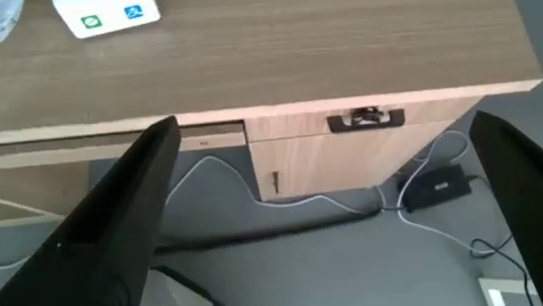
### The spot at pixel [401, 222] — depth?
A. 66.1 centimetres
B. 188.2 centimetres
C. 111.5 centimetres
C. 111.5 centimetres

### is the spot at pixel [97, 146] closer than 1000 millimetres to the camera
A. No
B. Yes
B. Yes

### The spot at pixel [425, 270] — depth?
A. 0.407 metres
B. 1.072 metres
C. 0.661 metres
B. 1.072 metres

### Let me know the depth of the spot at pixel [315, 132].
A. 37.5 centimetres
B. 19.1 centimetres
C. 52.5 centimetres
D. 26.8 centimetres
C. 52.5 centimetres

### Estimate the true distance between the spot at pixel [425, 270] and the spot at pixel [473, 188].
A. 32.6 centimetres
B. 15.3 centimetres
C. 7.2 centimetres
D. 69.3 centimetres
A. 32.6 centimetres

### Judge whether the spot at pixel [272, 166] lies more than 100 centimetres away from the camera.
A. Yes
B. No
B. No

